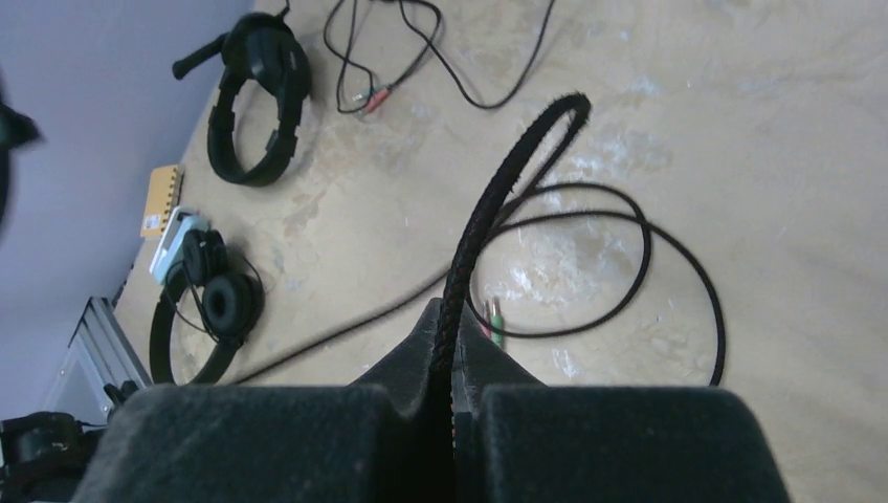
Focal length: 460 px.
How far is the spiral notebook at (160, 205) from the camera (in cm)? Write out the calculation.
Real size ≈ 10.5 cm
Opposite edges: (155, 237), (168, 165)
Size in pixels = √((168 − 155)² + (237 − 165)²) = 73 px
Depth = focal length × real size / size in pixels = 460 × 10.5 / 73 = 66.2 cm
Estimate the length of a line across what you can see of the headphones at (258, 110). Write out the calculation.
Real size ≈ 17.0 cm
Opposite edges: (227, 34), (283, 170)
Size in pixels = √((283 − 227)² + (170 − 34)²) = 147 px
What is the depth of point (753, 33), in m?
0.302
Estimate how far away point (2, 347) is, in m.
0.675
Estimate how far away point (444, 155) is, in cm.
41.7
